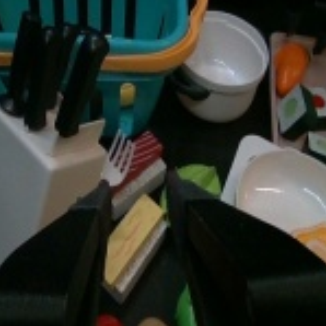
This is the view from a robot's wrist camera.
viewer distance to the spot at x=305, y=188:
0.40 m
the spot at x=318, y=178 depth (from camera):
0.39 m
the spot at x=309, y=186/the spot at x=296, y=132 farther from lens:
the spot at x=296, y=132
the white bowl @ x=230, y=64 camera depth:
0.52 m
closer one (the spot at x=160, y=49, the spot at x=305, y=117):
the spot at x=160, y=49
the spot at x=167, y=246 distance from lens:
0.36 m
